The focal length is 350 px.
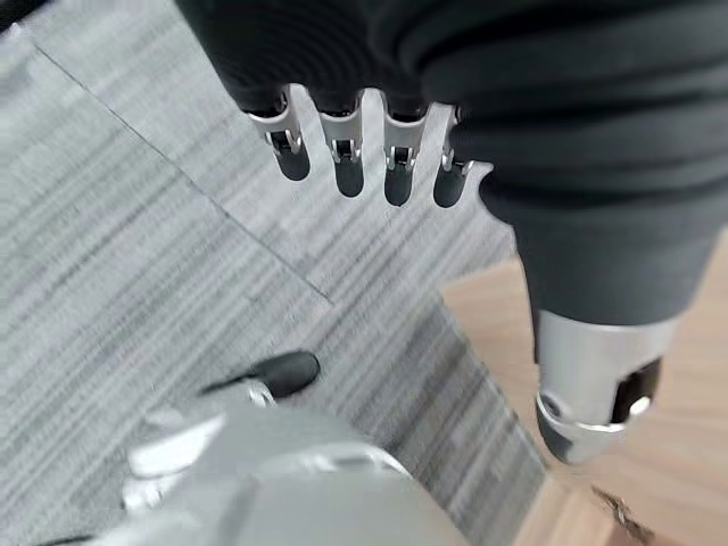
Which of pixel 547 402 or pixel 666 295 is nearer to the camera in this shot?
pixel 666 295

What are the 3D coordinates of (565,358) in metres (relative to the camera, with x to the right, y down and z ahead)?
(0.045, 0.015, 0.083)

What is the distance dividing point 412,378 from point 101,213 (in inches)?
23.15

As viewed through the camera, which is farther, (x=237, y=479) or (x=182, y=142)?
(x=182, y=142)

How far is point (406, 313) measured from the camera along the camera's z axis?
0.666 meters

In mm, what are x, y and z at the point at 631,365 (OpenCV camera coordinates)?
(57, 16, 78)

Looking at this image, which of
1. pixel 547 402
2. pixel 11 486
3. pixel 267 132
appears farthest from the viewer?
pixel 11 486

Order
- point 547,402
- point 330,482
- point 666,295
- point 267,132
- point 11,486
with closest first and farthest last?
point 666,295
point 547,402
point 267,132
point 330,482
point 11,486

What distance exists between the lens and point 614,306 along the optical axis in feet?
0.212

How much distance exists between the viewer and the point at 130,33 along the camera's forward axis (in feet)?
2.055

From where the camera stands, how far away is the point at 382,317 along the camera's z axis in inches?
25.72

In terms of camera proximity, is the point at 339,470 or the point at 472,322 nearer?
the point at 339,470

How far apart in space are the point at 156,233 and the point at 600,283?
26.07 inches

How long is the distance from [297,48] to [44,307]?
67.2cm

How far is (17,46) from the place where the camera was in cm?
57.7

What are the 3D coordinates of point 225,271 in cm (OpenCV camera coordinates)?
(-24.7, -3.7, 60.1)

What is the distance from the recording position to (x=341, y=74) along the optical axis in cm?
7.3

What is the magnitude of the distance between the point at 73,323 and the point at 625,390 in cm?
68.6

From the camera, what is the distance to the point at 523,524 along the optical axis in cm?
66.7

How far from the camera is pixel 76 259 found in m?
0.554

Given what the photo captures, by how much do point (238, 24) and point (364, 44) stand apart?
24 millimetres

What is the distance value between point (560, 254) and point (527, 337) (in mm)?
474

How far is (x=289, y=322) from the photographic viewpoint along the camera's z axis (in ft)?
2.006
